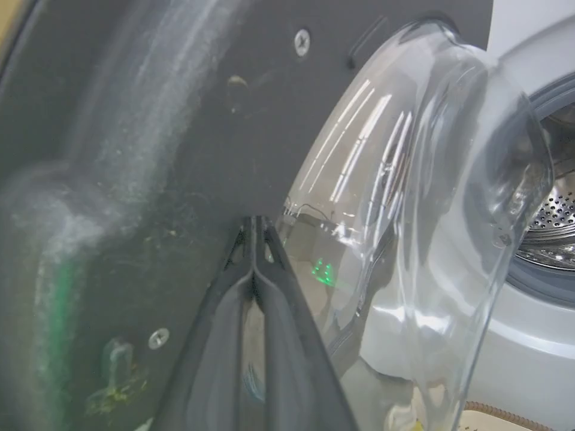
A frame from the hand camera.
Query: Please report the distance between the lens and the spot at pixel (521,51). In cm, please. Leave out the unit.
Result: 36.4
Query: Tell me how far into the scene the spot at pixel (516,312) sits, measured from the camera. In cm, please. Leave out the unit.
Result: 49.3
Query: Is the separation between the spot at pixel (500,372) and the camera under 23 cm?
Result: No
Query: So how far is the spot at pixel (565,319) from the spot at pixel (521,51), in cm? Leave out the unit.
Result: 39.7
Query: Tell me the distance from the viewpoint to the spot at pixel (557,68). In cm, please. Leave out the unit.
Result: 35.9
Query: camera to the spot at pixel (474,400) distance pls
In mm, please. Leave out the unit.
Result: 574
